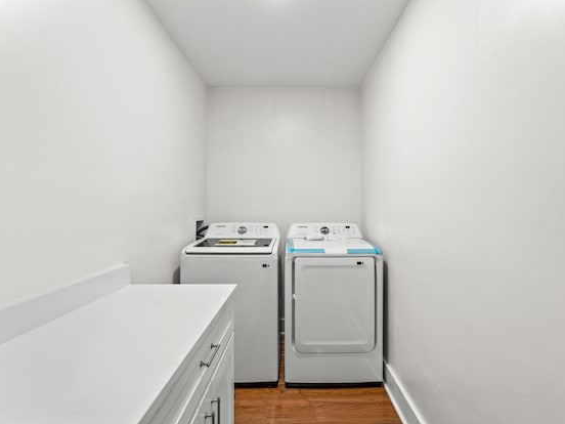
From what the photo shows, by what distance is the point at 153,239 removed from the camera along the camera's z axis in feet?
6.55

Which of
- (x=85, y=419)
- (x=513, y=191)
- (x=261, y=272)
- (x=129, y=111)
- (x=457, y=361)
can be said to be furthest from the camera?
(x=261, y=272)

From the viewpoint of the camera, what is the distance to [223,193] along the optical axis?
3250 millimetres

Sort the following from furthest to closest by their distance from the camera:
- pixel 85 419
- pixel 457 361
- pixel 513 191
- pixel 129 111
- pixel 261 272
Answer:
pixel 261 272, pixel 129 111, pixel 457 361, pixel 513 191, pixel 85 419

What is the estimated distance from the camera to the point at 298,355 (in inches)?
91.9

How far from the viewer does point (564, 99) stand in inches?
31.0

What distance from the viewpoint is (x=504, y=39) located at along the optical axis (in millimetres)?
1006

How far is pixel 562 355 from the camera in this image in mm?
804

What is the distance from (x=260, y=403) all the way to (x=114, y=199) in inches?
61.2

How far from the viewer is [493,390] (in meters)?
1.09

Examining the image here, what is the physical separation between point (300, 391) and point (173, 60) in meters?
2.42

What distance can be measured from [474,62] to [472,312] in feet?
2.99

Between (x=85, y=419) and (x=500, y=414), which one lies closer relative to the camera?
(x=85, y=419)

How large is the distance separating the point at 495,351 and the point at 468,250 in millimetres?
357

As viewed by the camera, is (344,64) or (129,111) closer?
(129,111)

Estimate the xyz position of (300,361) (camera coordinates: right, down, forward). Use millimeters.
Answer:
(126, 1029, 2330)

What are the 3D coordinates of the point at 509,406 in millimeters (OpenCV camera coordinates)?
(690, 590, 1006)

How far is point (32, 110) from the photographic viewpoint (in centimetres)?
109

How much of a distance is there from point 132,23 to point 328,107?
6.26 feet

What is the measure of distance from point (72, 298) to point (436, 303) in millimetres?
1517

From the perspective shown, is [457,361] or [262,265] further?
[262,265]

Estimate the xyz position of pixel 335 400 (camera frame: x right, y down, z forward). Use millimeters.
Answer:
(343, 1218, 2170)

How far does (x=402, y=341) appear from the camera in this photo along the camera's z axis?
2035 millimetres
